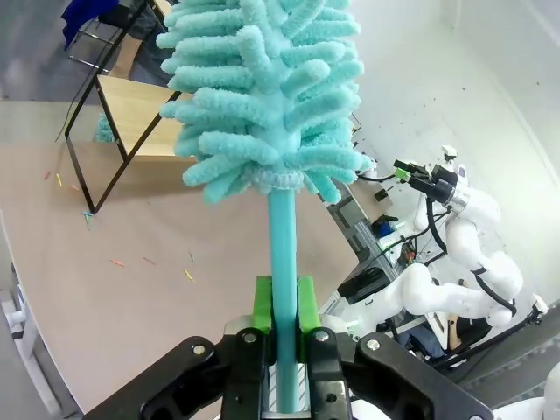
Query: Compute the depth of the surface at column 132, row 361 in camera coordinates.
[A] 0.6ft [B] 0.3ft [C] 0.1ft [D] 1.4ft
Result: D
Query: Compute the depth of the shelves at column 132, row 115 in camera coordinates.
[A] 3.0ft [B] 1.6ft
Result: B
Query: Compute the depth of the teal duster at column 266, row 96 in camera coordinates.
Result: 0.3ft
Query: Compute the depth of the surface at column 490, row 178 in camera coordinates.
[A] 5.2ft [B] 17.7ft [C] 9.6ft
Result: C
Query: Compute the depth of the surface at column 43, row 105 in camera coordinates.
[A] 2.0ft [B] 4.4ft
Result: B
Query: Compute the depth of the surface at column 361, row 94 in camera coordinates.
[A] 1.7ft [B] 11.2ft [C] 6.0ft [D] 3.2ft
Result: B
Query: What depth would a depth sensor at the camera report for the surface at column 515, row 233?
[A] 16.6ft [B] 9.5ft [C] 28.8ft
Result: B
